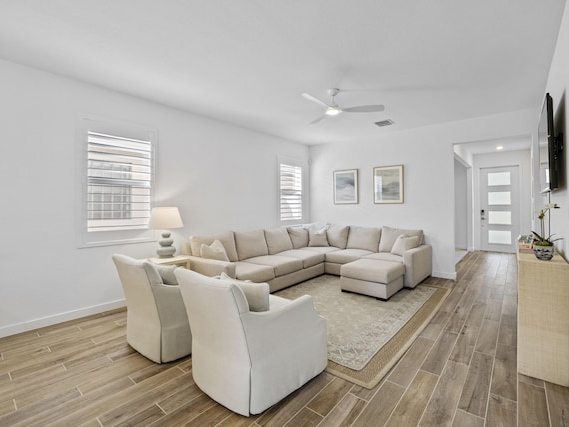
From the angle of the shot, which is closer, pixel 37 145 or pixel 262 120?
pixel 37 145

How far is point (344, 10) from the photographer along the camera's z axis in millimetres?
2103

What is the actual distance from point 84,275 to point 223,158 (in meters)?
2.65

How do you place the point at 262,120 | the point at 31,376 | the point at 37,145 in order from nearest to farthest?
the point at 31,376 < the point at 37,145 < the point at 262,120

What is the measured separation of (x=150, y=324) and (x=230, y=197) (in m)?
2.91

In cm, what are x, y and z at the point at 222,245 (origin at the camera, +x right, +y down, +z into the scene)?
(-94, 49, 432)

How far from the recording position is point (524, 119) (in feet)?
13.6

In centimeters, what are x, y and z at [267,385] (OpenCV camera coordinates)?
(-11, 111, 181)

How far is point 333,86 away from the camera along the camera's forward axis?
3399 mm

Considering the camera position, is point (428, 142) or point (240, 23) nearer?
point (240, 23)

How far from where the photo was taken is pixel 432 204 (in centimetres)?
503

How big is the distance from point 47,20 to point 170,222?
223 centimetres

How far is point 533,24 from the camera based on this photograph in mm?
2202

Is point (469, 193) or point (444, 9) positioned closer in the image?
point (444, 9)

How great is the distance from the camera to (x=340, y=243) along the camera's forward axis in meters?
5.85

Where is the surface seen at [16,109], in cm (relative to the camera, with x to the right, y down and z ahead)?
(-280, -109, 304)

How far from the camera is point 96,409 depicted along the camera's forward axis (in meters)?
1.91

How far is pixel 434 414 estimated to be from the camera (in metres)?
1.76

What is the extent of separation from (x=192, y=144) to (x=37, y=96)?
6.05 feet

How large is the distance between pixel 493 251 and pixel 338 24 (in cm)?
775

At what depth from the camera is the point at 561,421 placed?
5.43 ft

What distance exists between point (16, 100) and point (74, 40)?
42.9 inches

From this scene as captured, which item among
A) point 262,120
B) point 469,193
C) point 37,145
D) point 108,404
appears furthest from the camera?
point 469,193
